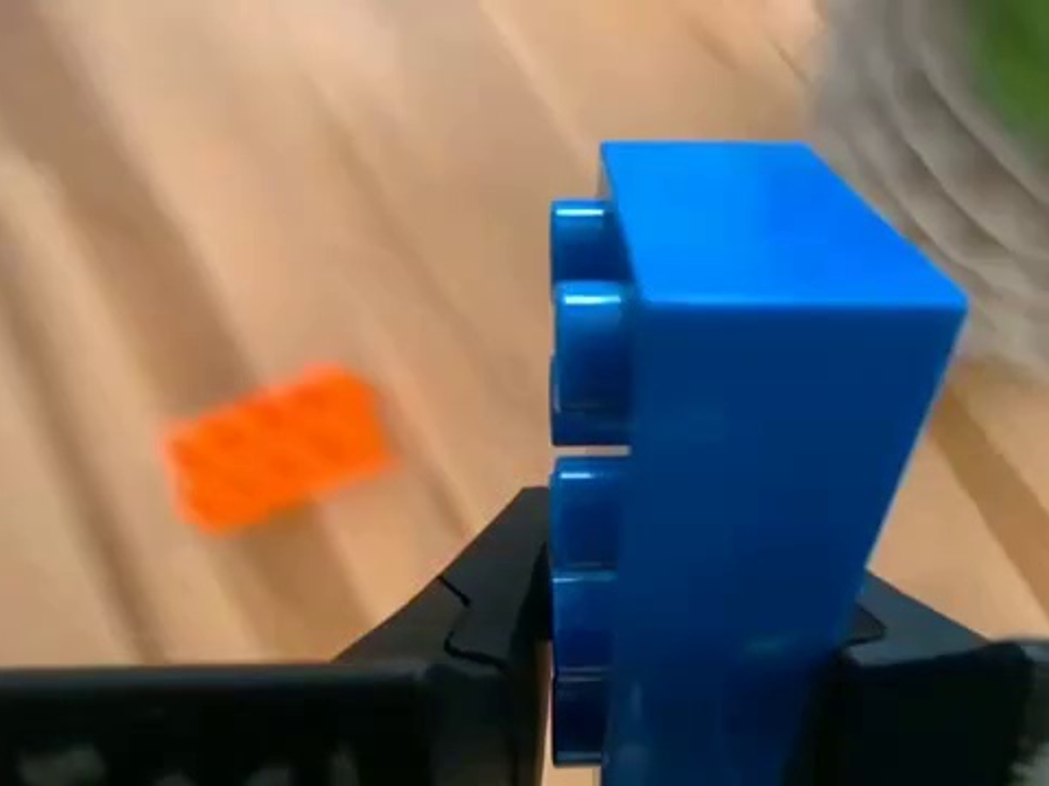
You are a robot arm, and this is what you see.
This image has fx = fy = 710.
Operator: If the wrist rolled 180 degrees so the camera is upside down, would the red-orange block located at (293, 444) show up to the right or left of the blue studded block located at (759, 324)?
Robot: right
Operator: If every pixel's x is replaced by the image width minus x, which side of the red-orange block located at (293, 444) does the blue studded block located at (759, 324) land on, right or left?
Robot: left
